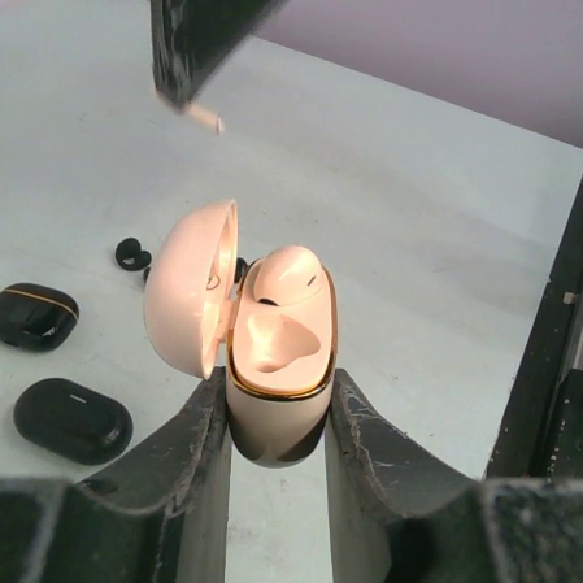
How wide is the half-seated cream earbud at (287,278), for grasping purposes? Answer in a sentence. I'd say 1.5cm.
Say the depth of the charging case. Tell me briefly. Around 10.1cm.
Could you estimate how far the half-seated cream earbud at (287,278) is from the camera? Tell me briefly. Close to 12.6cm.
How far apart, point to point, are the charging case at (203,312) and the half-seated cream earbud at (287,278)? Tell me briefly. Approximately 3.1cm.
